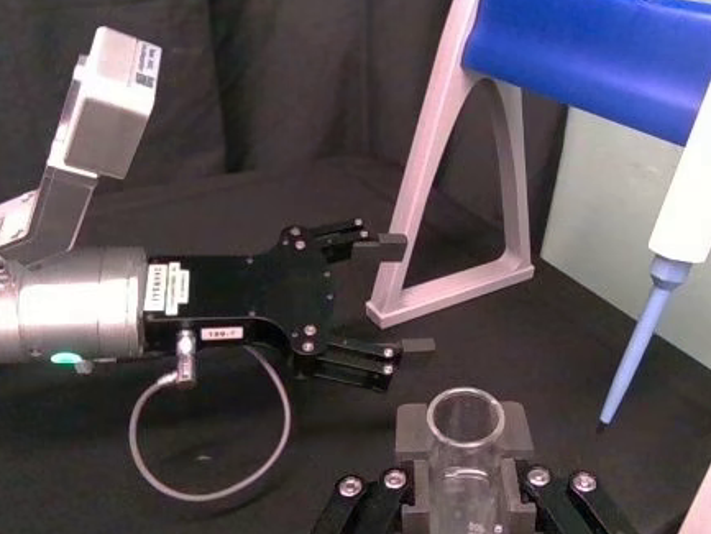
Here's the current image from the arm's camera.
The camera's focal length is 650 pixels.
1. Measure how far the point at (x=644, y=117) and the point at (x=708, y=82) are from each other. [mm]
~39 mm.
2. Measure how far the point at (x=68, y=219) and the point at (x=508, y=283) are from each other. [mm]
~403 mm.
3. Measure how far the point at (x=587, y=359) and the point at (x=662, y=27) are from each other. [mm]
~269 mm.
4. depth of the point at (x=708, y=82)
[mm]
~293 mm.
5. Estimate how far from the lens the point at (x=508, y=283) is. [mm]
~585 mm.
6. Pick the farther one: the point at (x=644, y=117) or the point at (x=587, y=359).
The point at (x=587, y=359).
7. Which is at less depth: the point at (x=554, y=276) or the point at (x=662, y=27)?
The point at (x=662, y=27).
